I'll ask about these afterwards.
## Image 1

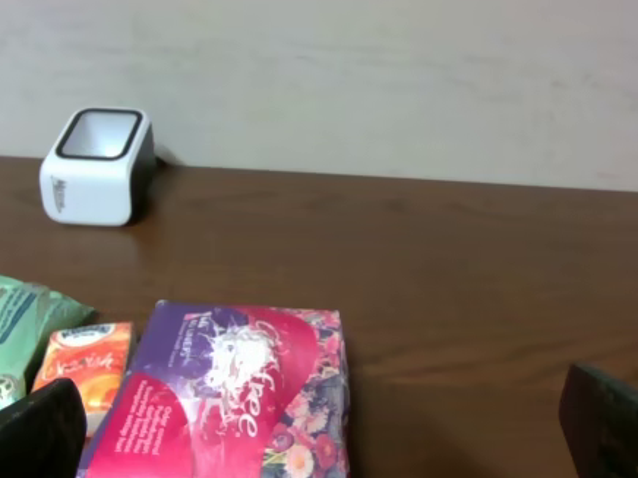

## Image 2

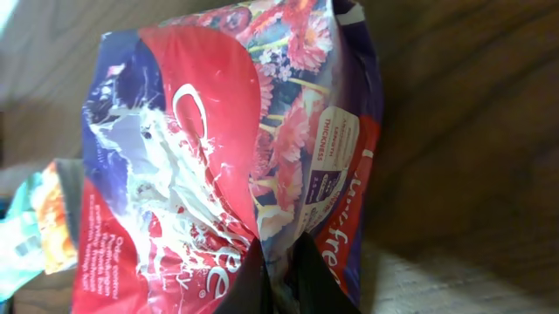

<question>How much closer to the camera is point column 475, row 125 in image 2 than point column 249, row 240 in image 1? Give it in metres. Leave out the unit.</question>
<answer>0.369</answer>
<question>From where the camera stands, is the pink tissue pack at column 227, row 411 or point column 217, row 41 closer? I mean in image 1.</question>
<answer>pink tissue pack at column 227, row 411</answer>
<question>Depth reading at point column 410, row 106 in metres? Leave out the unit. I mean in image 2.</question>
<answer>0.105</answer>
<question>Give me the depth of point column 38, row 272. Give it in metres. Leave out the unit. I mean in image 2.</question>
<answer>0.256</answer>
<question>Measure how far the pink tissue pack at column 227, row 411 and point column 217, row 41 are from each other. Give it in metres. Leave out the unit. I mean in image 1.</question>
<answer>0.424</answer>
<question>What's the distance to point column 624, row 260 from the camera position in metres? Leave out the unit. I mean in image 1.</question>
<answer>0.470</answer>
